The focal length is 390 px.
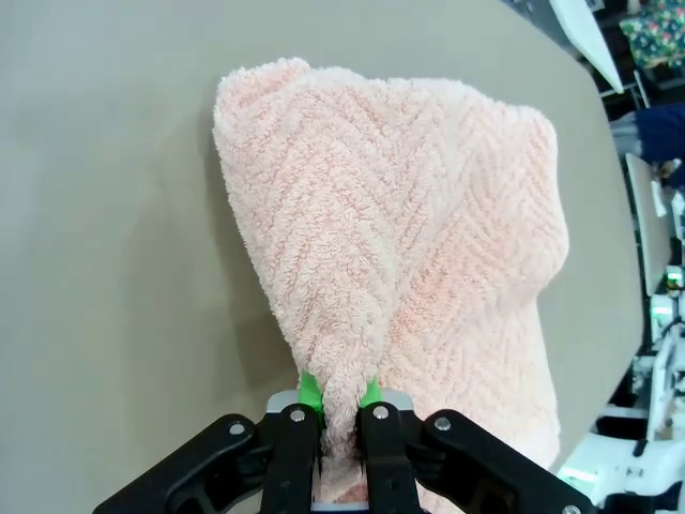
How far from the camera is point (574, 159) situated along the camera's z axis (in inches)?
18.23

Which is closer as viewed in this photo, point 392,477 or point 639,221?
point 392,477

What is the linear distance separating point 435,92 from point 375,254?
90 millimetres

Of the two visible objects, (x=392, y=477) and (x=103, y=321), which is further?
(x=103, y=321)

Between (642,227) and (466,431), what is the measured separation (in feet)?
5.518

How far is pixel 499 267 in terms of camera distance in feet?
0.577

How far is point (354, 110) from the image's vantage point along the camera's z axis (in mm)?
141

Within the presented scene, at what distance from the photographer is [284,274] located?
0.123m

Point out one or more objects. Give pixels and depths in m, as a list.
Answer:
- towel [428, 246]: 0.164 m
- tan worktop [108, 269]: 0.140 m

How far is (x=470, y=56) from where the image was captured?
12.73 inches

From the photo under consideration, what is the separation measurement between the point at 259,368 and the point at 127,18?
18.8 centimetres

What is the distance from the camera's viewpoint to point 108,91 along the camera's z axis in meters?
0.142

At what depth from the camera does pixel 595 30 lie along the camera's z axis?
0.942m

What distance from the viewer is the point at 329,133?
13.5cm

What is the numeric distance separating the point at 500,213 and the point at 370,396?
0.373 feet

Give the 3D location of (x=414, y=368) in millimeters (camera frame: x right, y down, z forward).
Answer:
(31, 45, 160)

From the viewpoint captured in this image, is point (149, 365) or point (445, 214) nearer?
point (149, 365)

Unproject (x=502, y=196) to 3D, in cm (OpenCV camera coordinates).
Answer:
(8.0, -3.3, 18.0)
